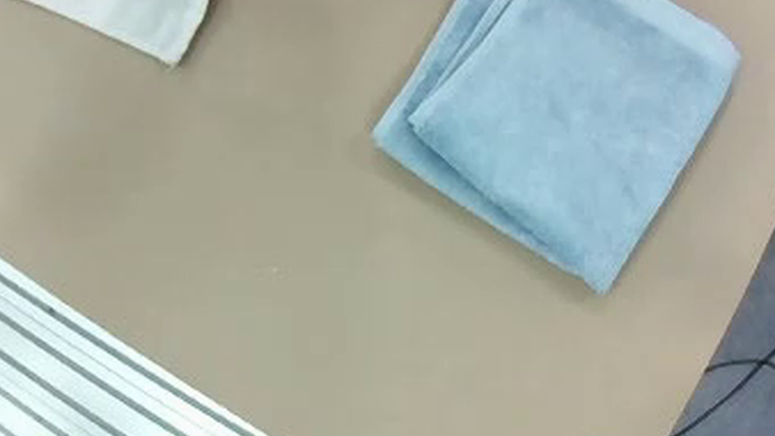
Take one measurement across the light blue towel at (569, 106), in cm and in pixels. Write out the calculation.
Physical size ≈ 17.7 cm
Opposite edges: (441, 28), (678, 173)
Size in pixels = sqrt((678 - 441)^2 + (173 - 28)^2) = 278 px
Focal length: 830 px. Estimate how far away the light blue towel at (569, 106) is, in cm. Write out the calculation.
Depth = focal length * physical size / size in pixels = 830 * 17.7 / 278 = 52.8 cm
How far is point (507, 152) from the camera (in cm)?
49.4
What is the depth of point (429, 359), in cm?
51.4
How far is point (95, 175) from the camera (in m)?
0.571
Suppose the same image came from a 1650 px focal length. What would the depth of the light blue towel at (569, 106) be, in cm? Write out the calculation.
Depth = focal length * physical size / size in pixels = 1650 * 17.7 / 278 = 105.1 cm
